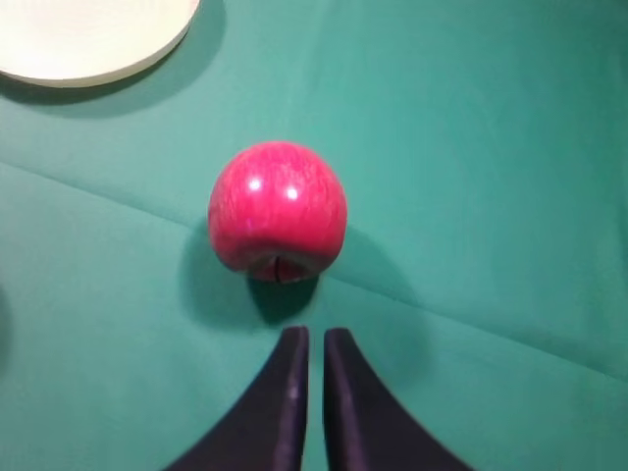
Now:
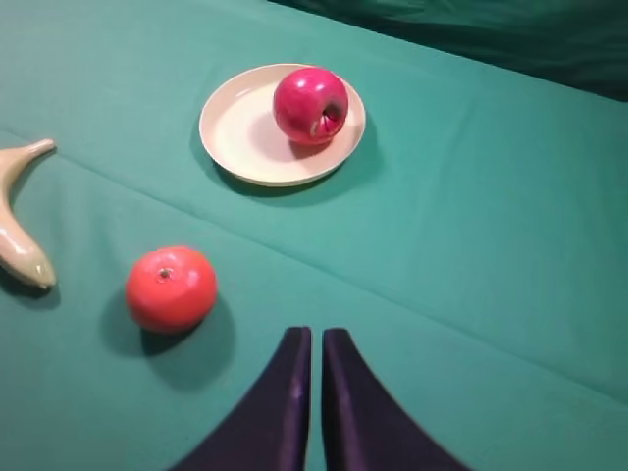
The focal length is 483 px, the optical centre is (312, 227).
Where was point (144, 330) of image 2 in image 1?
out of view
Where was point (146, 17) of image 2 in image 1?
out of view
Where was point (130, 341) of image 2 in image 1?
out of view
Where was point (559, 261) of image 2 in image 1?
[477, 165]
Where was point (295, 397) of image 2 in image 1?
on the gripper
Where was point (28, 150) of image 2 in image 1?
out of view
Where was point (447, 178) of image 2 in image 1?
[328, 59]
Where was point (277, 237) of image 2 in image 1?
[76, 167]
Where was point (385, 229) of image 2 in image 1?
[242, 140]
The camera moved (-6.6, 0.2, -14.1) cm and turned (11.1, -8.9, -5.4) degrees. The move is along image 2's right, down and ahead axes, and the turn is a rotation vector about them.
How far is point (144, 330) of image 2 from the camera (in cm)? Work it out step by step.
Match in image 1: out of view, so can't triangulate
Depth by eye ≈ 43.2 cm
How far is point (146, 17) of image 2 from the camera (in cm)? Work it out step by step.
Match in image 1: out of view, so can't triangulate
Depth by eye ≈ 68.7 cm
